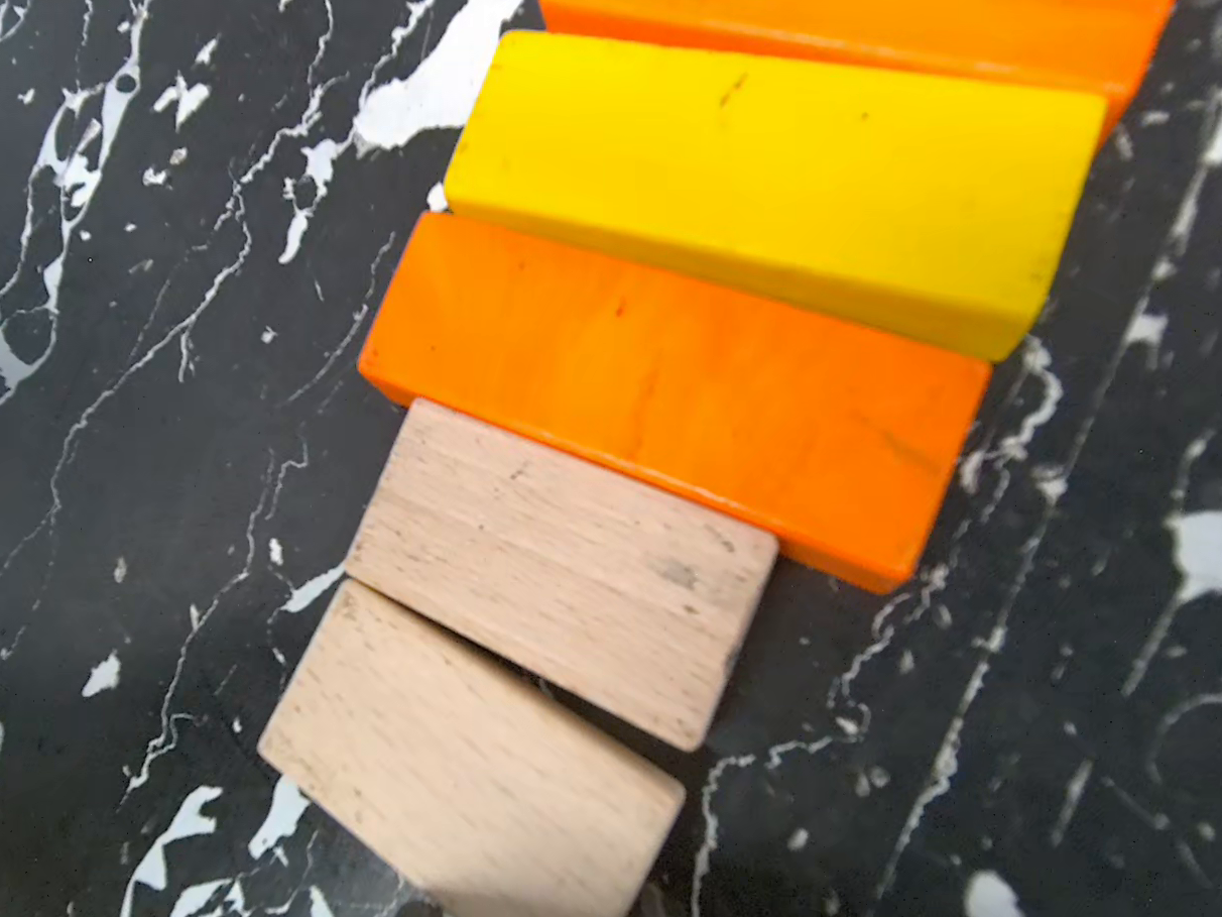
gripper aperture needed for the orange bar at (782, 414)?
I'd estimate 2.9 cm.
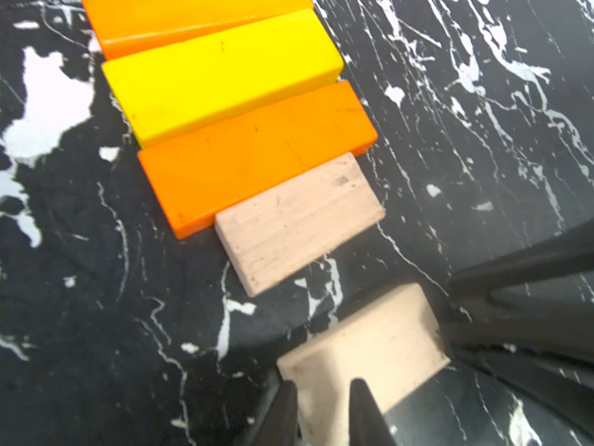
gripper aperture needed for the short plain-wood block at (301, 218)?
I'd estimate 2.9 cm.
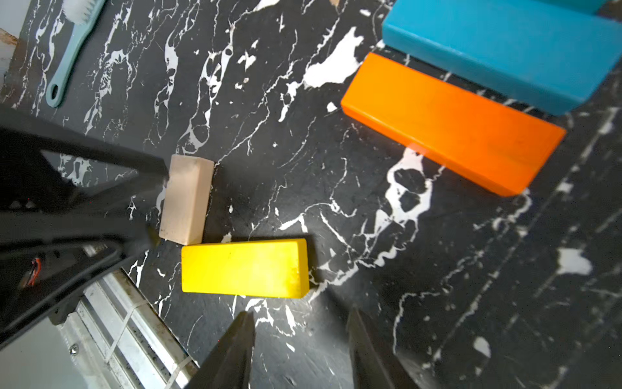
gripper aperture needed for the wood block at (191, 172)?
I'd estimate 3.1 cm.
